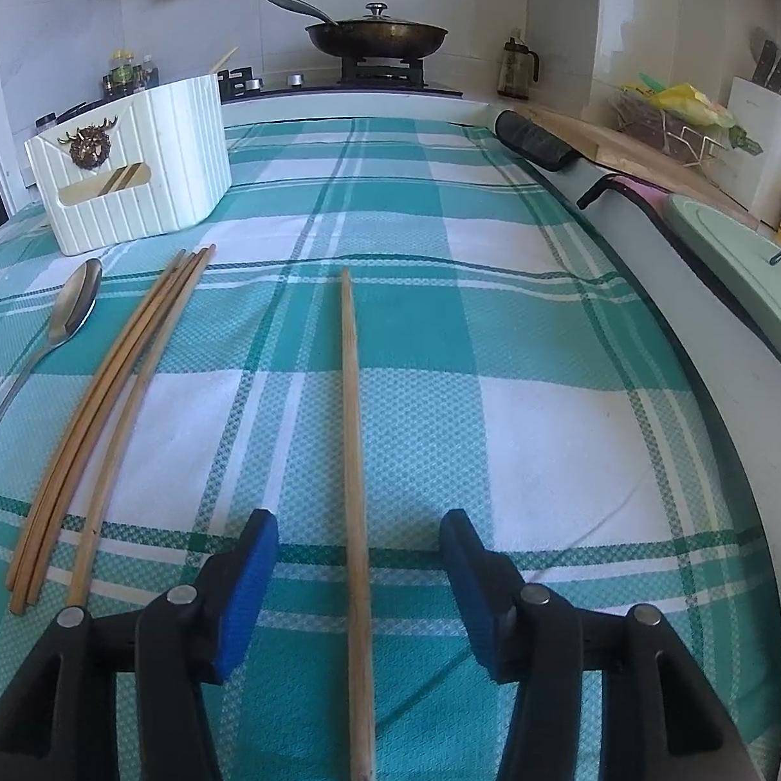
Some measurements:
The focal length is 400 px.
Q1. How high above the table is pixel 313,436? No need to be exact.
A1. Its height is 0 millimeters.

